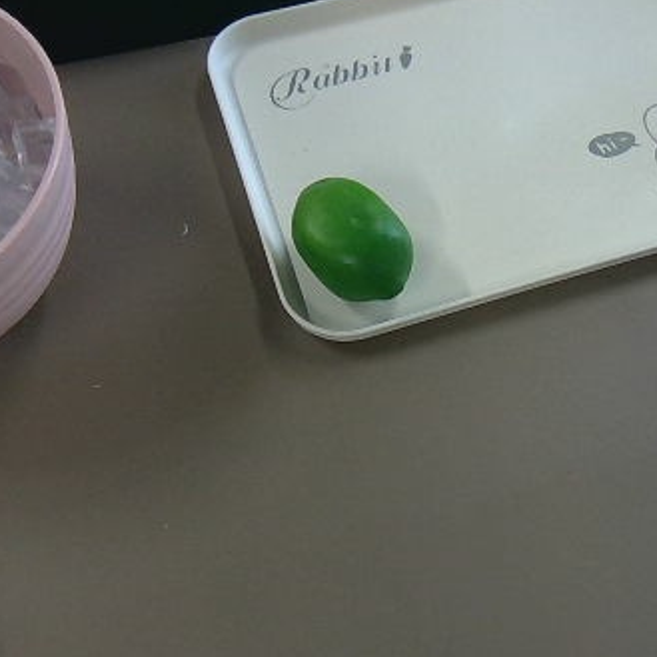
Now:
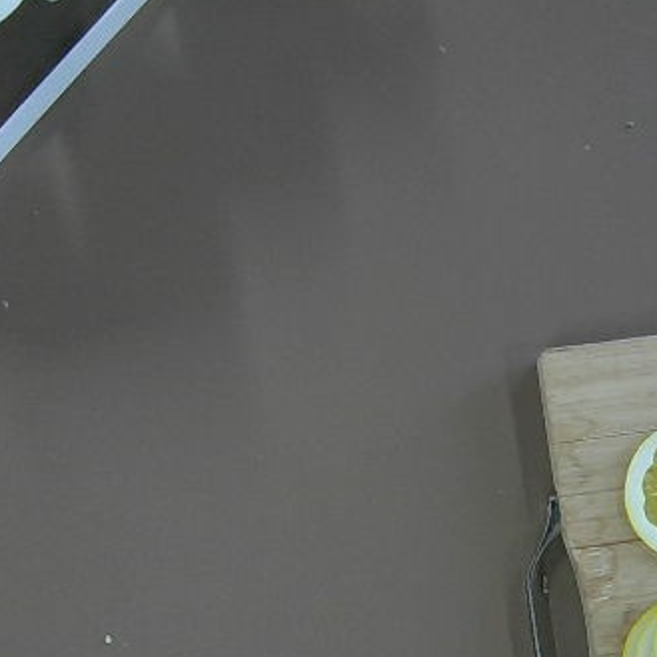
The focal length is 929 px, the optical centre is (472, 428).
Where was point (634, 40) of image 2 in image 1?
[209, 634]
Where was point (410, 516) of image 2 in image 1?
out of view
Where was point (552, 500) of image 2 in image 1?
out of view
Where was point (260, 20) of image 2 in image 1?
out of view
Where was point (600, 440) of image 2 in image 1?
out of view
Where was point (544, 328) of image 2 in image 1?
out of view
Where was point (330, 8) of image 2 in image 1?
out of view
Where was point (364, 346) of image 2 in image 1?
out of view
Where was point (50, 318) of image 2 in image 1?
out of view
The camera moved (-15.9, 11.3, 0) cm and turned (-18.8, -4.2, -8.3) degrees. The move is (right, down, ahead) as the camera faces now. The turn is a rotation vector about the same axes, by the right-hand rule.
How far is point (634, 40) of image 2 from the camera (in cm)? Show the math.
In image 1: (209, 634)
Lens distortion: small
Without the rotation = (209, 634) rotated by (18.8, 4.2, 8.3) degrees = (280, 291)
Shift in x = 280 - 634 = -354 px
Pixels from centre = 280 - 472 = -192 px
Depth = (focal length * move right - pixels from centre * move ahead) / shift = (929 * (-15.9) - (-192) * 0) / (-354) = (-14771.1 - 0) / (-354) = -14771.1 / (-354) = 41.7 cm
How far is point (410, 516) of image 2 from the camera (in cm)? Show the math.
In image 1: out of view, so can't triangulate
Depth by eye: about 40.0 cm
